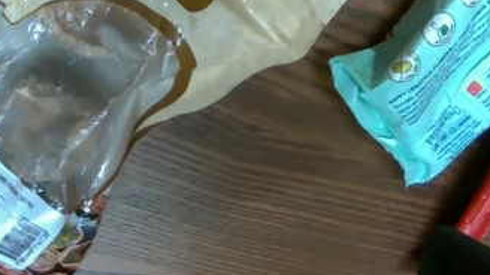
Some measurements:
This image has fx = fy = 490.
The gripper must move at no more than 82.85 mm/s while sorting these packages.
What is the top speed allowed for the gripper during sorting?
The gripper may move at up to 82.85 mm/s.

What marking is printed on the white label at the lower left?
The white label has a black-striped barcode on it.

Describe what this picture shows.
A tan package with a clear plastic section, a teal packet with printed text and part of a red object are seen on a dark brown wood-grain surface.

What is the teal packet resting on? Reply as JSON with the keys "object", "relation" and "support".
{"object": "teal packet", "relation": "on", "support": "brown wooden surface"}

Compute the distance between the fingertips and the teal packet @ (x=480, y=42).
0.160m

